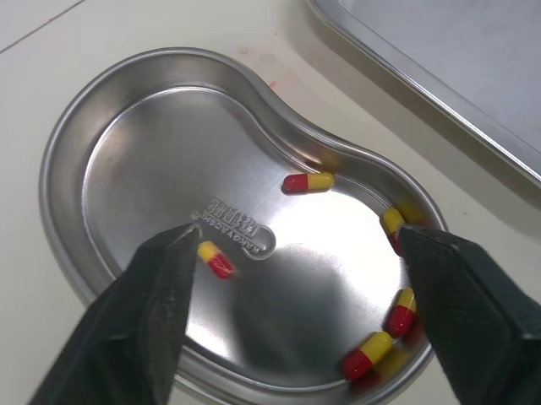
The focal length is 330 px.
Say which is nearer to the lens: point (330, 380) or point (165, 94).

point (330, 380)

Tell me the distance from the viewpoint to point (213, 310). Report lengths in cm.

14

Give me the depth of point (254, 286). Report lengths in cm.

14

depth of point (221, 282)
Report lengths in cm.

14

